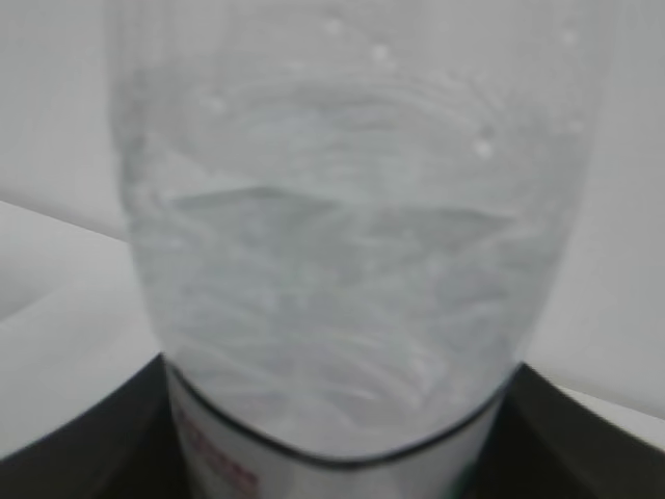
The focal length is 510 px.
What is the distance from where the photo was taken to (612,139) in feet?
1.213

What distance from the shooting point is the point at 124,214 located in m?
0.566

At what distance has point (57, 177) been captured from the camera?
57.6 cm

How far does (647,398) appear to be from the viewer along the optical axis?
437 mm

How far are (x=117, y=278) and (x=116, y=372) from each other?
14.2 centimetres

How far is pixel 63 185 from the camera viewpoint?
578 mm

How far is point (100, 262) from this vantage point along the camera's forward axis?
1.777ft

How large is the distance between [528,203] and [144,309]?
351 millimetres

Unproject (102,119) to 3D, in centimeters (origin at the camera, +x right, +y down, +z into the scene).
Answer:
(-23.3, -11.2, 51.5)

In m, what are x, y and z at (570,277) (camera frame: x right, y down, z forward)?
(0.193, 0.038, 0.420)

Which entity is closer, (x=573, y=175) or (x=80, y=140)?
(x=573, y=175)

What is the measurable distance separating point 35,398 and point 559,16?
453mm

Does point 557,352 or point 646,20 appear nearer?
point 646,20

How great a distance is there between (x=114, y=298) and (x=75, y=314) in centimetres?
3.7

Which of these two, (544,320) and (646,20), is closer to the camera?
(646,20)

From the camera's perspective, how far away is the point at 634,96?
35.5cm

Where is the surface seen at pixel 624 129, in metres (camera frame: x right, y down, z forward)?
(0.206, -0.072, 0.365)

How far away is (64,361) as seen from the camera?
0.406 meters

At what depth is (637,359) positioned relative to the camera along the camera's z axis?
16.81 inches

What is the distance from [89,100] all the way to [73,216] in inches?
6.04

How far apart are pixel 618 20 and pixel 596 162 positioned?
0.319 ft
